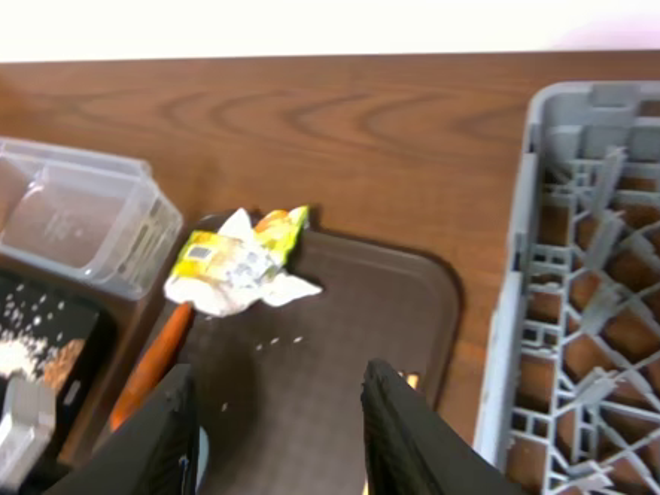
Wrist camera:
Q1. Along the approach direction, how far must the gripper still advance to reach the tray at pixel (x=277, y=360), in m? Roughly is fine. Return JSON.
A1. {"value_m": 0.28}

